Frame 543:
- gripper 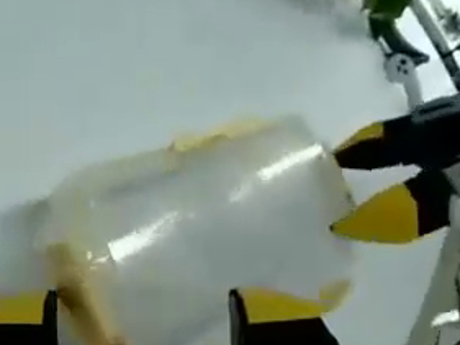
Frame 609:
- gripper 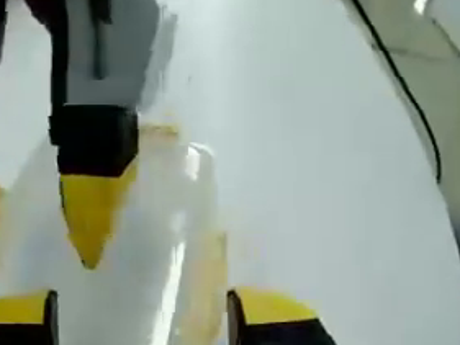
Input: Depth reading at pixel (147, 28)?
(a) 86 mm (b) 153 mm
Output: a
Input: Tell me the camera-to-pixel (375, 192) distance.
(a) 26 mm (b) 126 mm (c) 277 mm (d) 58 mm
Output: c
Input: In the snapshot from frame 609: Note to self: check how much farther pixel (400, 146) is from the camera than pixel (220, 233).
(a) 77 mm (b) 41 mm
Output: a
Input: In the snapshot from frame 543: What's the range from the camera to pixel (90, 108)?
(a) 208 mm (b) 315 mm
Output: a
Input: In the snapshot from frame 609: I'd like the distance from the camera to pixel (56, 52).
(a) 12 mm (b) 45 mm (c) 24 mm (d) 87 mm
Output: d
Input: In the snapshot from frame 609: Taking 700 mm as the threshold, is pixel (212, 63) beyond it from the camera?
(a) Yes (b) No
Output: b
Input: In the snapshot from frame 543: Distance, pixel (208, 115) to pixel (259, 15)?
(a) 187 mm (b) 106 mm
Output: a
